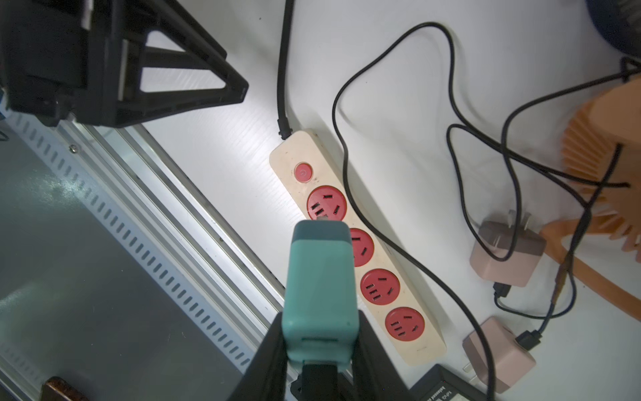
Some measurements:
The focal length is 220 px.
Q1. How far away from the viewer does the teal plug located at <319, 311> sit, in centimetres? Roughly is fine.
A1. 7 centimetres

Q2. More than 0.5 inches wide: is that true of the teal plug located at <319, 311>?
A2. yes

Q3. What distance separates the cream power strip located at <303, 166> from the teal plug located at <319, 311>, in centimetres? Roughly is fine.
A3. 14 centimetres

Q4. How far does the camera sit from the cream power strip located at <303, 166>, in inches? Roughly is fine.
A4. 8 inches

